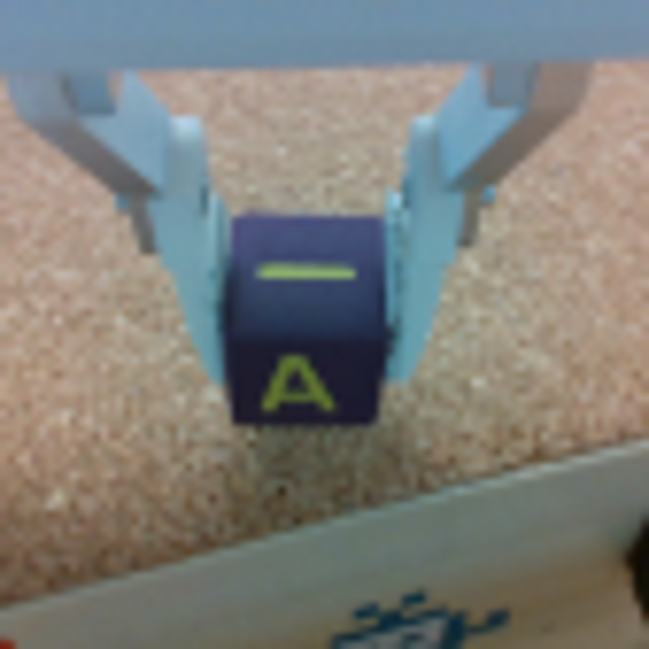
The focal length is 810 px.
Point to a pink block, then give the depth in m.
Not in this picture.
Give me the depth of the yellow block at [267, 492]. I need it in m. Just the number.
No yellow block visible.
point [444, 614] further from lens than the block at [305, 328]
Yes.
